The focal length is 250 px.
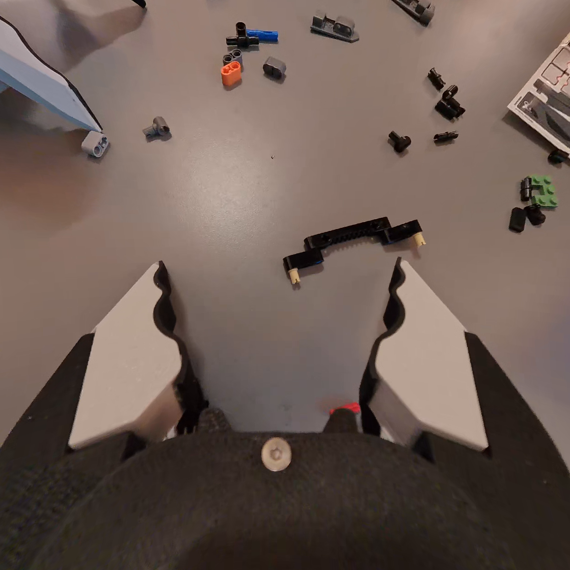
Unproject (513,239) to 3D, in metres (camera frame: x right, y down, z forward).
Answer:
(0.151, -0.031, 0.171)

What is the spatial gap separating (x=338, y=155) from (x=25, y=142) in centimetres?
20.1

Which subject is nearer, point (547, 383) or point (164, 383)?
point (164, 383)

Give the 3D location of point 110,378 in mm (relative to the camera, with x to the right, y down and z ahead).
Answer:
(-46, 25, 67)

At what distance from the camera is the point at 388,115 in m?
0.185

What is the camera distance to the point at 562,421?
5.81 inches

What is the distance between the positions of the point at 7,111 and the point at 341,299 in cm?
24.4

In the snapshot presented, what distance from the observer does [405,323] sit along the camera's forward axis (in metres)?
0.088

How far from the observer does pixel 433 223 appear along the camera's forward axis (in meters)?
0.169

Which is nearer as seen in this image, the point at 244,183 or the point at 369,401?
the point at 369,401

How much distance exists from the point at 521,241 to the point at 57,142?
30.9cm

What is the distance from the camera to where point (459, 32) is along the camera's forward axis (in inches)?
8.25

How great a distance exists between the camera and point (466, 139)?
0.186 m

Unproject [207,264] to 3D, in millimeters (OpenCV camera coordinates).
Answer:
(-46, -13, 149)

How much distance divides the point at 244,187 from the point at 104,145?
0.299 ft

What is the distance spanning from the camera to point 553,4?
0.747 ft

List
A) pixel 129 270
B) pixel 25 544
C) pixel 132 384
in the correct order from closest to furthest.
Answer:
pixel 25 544
pixel 132 384
pixel 129 270

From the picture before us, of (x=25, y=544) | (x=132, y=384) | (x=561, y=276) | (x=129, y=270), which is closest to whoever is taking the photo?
(x=25, y=544)

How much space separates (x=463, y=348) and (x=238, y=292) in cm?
10.7

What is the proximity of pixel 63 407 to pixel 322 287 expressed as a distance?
12.2 centimetres

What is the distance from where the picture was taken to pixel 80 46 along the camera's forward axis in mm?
172

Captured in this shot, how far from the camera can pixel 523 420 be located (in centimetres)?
6.1

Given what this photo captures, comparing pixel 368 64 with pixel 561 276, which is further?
pixel 368 64
